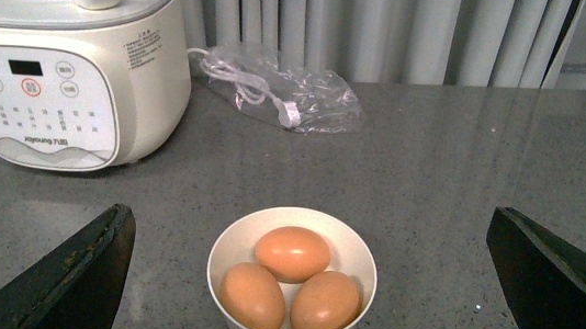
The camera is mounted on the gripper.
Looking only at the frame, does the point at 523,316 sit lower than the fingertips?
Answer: Yes.
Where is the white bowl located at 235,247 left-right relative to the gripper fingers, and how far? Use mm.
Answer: To line the gripper up with the white bowl located at 235,247, it needs to move 34 mm left.
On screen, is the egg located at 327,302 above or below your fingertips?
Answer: In the camera image, the egg located at 327,302 is below the fingertips.
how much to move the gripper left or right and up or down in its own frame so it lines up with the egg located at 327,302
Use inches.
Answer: In the end effector's frame, pointing the fingers straight at the egg located at 327,302 calls for a shift of 1.2 in right and 6.8 in down.
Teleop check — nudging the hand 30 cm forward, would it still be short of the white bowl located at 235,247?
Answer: no
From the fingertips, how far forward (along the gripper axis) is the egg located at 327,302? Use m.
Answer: The approach depth from the fingertips to the egg located at 327,302 is about 0.110 m.
